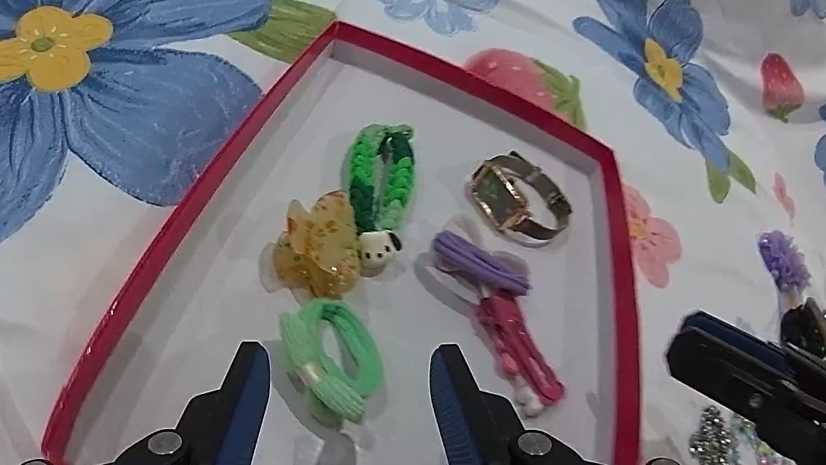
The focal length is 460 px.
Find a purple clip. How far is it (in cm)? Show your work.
Pixel: (459, 254)
Endpoints: (432, 239), (527, 290)
Apparent size = √((527 - 432)² + (290 - 239)²) = 108 px
Physical size ≈ 4.9 cm
Distance = focal length · physical size / apparent size = 460 · 4.9 / 108 = 20.9 cm
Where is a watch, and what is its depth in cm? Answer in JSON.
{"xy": [492, 187], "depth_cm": 23.7}
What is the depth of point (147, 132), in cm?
19.6
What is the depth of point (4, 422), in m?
0.11
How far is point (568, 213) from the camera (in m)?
0.25
